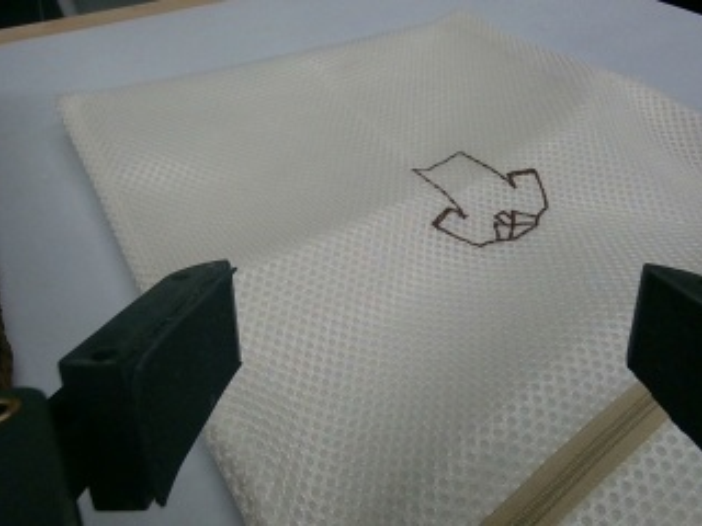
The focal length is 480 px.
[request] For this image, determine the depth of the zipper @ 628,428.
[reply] ~152 millimetres
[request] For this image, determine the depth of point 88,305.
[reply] ~201 millimetres
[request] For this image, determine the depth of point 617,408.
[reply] ~156 millimetres
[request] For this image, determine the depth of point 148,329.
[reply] ~73 millimetres
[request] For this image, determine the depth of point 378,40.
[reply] ~354 millimetres
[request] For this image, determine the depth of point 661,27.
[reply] ~385 millimetres
